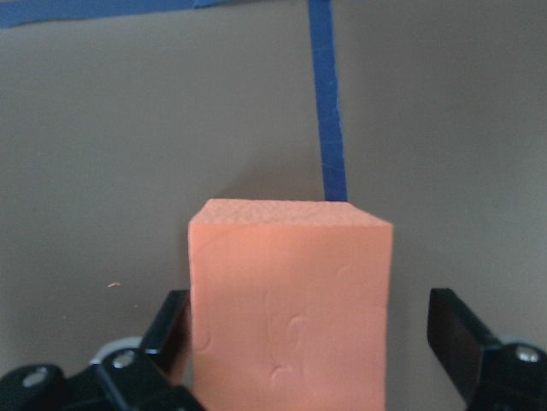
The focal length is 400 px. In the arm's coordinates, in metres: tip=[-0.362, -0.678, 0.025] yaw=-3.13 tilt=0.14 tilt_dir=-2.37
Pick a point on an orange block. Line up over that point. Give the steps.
Orange block: pixel (289, 276)
Spot straight below the gripper: (309, 301)
Offset right in the picture: about -0.012 m
Offset up in the picture: about 0.022 m
Picture right, in the arm's axes = (cos(yaw), sin(yaw)) = (cos(-3.13), sin(-3.13)) = (-1.000, -0.012)
Picture up, in the arm's axes = (-sin(yaw), cos(yaw)) = (0.012, -1.000)
Move = offset right * picture right + offset up * picture up = -0.012 * (-1.000, -0.012) + 0.022 * (0.012, -1.000) = (0.012, -0.022) m
Goal = tip + move = (-0.362, -0.678) + (0.012, -0.022) = (-0.350, -0.700) m
Length of the move = sqrt(0.012^2 + (-0.022)^2) = 0.025 m
Lined up before the move (within 0.02 m)? 0.025 >= 0.02, so no
